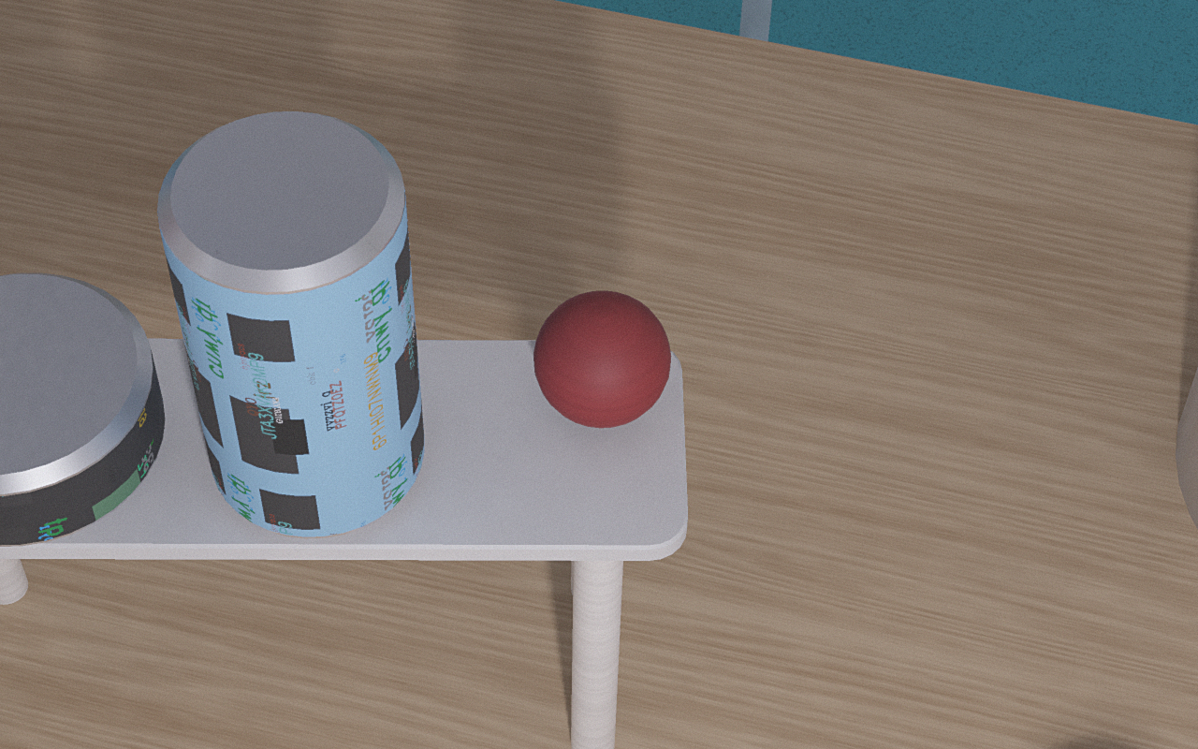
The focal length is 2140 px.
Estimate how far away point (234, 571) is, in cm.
80.3
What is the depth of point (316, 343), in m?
0.573
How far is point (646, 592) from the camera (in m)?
0.801
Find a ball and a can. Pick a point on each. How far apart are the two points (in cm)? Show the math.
Ball: at (602, 359), depth ≈ 64.4 cm
Can: at (298, 319), depth ≈ 56.3 cm
Gap in the image plane ≈ 8.1 cm
Depth gap = 64.4 - 56.3 = 8.1 cm
Straight-line distance = sqrt(gap in the image plane^2 + depth gap^2) = sqrt(8.1^2 + 8.1^2) = 11.5 cm
